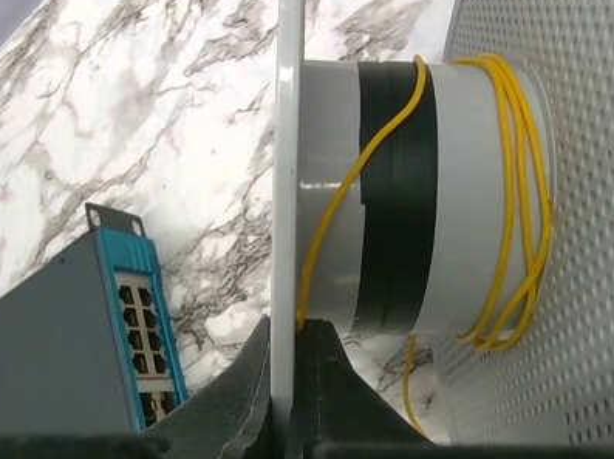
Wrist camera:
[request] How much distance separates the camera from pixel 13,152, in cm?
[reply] Looks like 50.9 centimeters.
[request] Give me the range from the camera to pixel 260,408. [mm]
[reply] The camera is 89 millimeters from pixel 260,408.
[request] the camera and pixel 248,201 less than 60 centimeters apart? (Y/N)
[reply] Y
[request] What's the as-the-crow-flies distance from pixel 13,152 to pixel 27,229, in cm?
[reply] They're about 7.6 centimeters apart.
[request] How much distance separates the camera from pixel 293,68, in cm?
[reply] Roughly 9.0 centimeters.
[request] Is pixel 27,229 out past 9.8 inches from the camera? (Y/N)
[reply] Y
